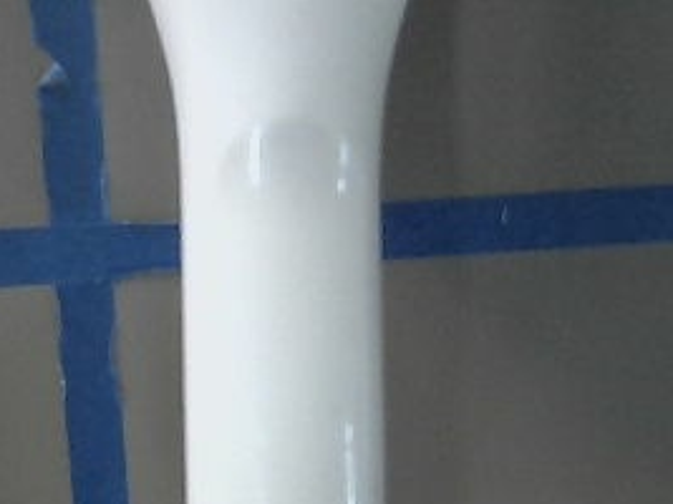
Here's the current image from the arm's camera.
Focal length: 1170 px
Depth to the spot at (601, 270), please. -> Somewhere near 20.8cm.
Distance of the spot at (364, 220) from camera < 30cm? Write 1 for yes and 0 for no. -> 1
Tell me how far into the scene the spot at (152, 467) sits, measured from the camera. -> Around 20.2cm.
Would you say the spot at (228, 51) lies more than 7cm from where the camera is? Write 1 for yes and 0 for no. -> 1
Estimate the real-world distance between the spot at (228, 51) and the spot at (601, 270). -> It's about 9.5cm.
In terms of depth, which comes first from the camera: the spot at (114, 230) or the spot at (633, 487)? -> The spot at (114, 230), it seems.
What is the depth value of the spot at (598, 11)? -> 19.7cm.
